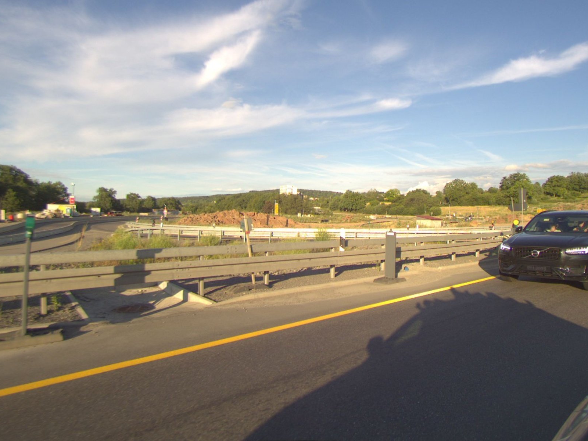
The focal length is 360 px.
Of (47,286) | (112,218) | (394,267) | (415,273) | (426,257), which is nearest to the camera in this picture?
(47,286)

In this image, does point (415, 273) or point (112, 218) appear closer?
point (415, 273)

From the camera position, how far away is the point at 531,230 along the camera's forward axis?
9.13 meters

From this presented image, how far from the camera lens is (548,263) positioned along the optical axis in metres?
7.87

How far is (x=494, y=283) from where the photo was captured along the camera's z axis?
27.4ft

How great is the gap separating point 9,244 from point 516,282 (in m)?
25.2

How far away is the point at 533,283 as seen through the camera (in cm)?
816

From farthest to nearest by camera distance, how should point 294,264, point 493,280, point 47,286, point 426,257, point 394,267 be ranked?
point 426,257 → point 394,267 → point 493,280 → point 294,264 → point 47,286

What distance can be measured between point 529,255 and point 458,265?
3357 mm

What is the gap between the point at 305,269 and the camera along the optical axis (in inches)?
402

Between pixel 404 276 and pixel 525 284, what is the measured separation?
2.70 meters

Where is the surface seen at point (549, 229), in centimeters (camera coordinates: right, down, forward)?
(631, 22, 880)

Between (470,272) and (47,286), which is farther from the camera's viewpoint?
(470,272)

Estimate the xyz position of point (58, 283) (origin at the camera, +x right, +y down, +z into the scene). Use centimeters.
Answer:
(-341, 88, 541)

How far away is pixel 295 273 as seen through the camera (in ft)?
31.9

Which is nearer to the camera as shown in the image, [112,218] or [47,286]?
[47,286]

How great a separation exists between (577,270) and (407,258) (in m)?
5.47

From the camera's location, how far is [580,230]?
322 inches

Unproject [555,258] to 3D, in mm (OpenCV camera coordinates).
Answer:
(5554, 773, 7569)

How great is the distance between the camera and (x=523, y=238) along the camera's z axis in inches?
322

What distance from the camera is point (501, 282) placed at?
8485 mm

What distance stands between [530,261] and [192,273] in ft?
24.2

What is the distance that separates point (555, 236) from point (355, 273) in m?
4.54
